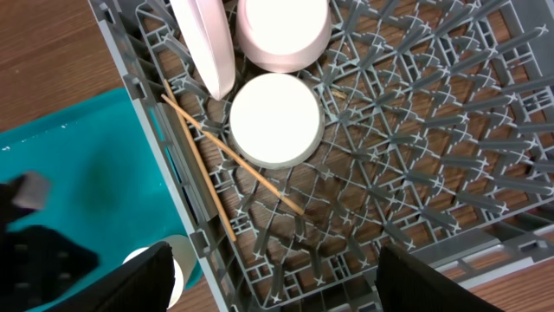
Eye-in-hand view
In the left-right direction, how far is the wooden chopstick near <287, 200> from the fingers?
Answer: right: 15 millimeters
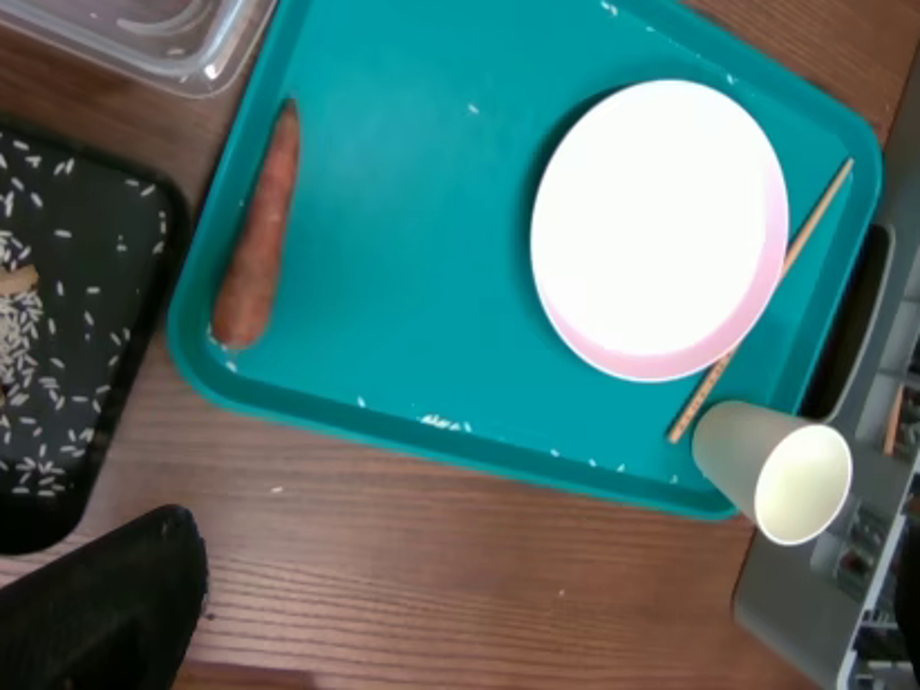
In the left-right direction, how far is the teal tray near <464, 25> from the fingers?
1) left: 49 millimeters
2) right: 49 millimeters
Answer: 1
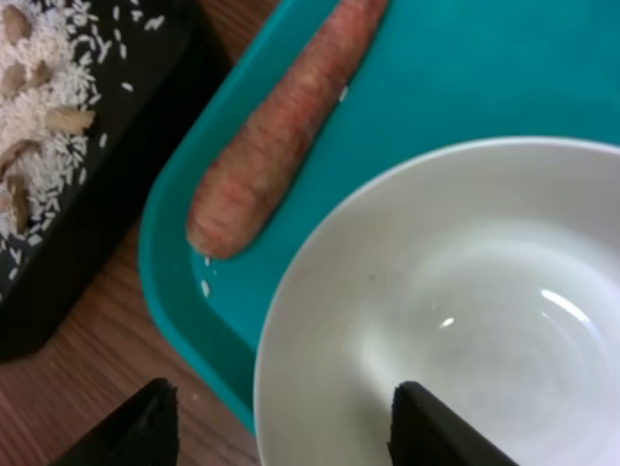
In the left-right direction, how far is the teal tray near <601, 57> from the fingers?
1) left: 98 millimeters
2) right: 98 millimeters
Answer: 2
